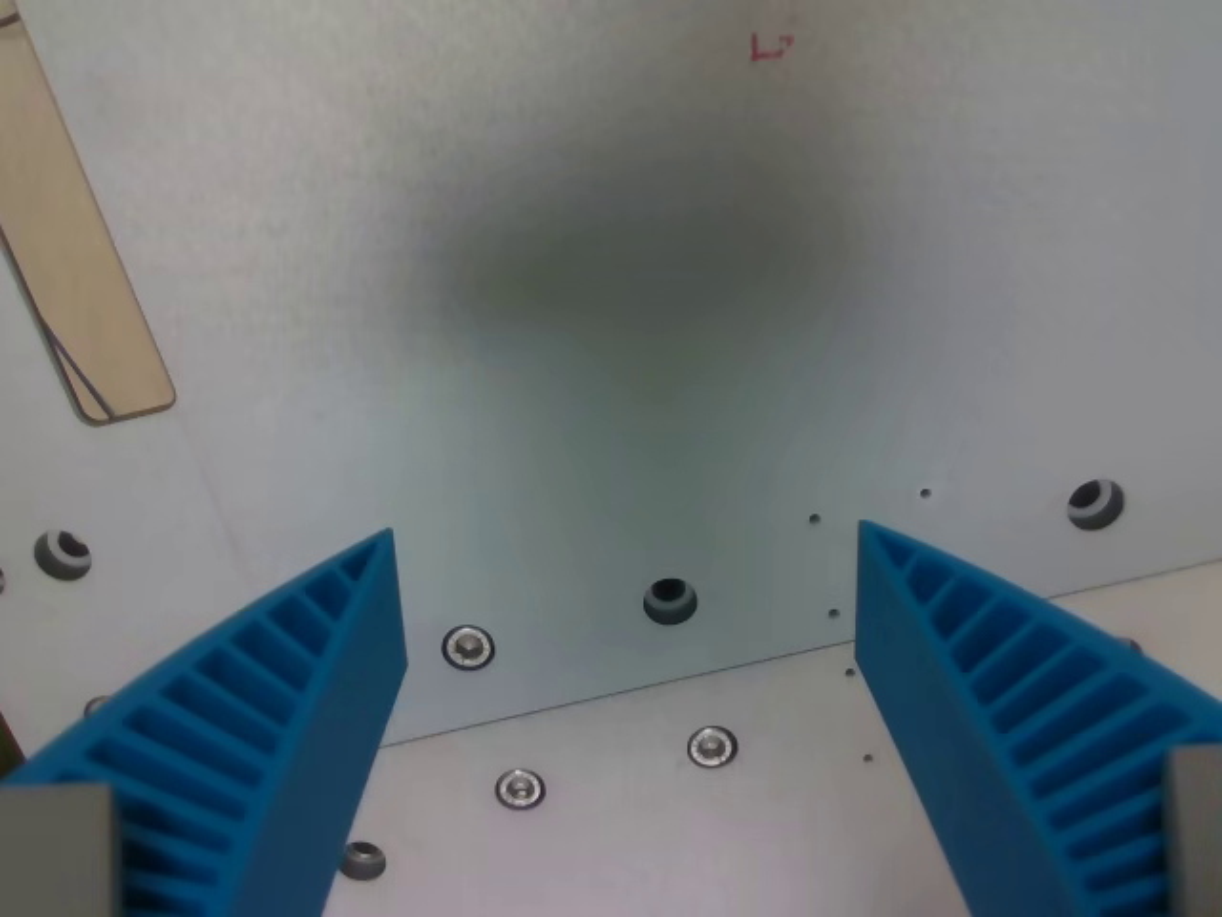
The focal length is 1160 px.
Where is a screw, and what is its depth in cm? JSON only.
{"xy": [468, 646], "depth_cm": 38.6}
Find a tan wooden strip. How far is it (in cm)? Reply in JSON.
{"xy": [69, 230], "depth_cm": 31.7}
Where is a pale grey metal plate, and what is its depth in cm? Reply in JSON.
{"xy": [631, 247], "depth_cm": 32.5}
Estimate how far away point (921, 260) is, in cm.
33.1
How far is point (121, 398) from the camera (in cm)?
33.9
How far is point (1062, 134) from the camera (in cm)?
31.6
